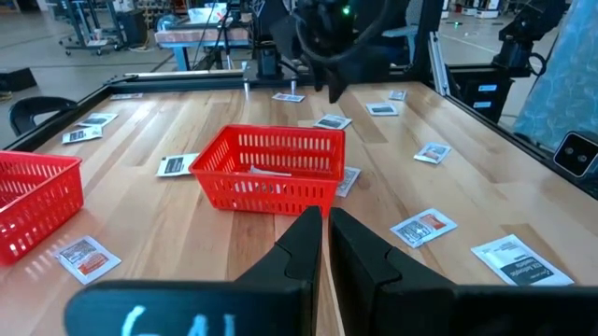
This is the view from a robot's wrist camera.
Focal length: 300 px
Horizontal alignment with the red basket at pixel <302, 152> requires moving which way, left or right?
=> left
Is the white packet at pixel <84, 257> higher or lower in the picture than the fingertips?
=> lower
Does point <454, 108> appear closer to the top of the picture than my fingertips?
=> yes
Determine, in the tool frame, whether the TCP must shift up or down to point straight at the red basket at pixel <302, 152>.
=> down
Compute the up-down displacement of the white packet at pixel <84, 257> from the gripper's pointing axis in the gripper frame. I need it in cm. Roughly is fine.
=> 12 down
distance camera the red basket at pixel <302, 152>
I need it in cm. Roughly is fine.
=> 39
